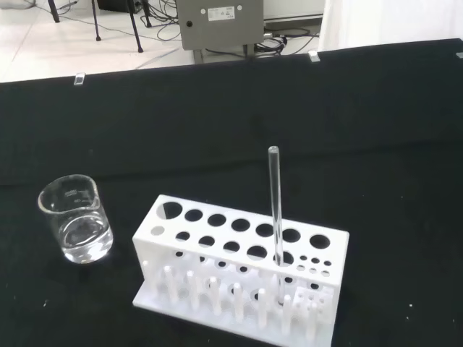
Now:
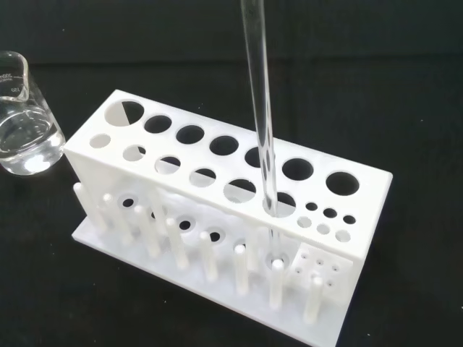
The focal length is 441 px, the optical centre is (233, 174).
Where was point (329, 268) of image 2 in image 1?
[318, 301]
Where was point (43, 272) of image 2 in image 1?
[115, 331]
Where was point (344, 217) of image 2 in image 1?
[324, 262]
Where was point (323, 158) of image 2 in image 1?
[305, 227]
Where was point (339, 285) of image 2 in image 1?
[326, 312]
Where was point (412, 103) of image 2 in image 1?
[355, 185]
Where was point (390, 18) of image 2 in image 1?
[331, 125]
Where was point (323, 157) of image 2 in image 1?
[305, 226]
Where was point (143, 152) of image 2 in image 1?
[188, 235]
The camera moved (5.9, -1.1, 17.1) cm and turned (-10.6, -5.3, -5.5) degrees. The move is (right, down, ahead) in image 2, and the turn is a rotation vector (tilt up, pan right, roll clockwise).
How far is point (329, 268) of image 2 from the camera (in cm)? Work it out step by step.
In image 1: (318, 301)
Lens distortion: small
Corrected for the turn = (318, 301) rotated by (10.6, 5.3, 5.5) degrees = (349, 227)
Shift in y = 227 - 268 = -41 px
Pixels from centre = 227 - 174 = 53 px
Depth = (focal length * move down - pixels from centre * move ahead) / shift = (441 * (-1.1) - 53 * 17.1) / (-41) = (-485.1 - 906.3) / (-41) = -1391.4 / (-41) = 33.9 cm
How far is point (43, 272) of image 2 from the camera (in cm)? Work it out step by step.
In image 1: (115, 331)
Lens distortion: small
Corrected for the turn = (115, 331) rotated by (10.6, 5.3, 5.5) degrees = (152, 232)
Shift in x = 152 - 43 = 109 px
Pixels from centre = 152 - 233 = -81 px
Depth = (focal length * move right - pixels from centre * move ahead) / shift = (441 * 5.9 - (-81) * 17.1) / 109 = (2601.9 - (-1385.1)) / 109 = 3987 / 109 = 36.6 cm
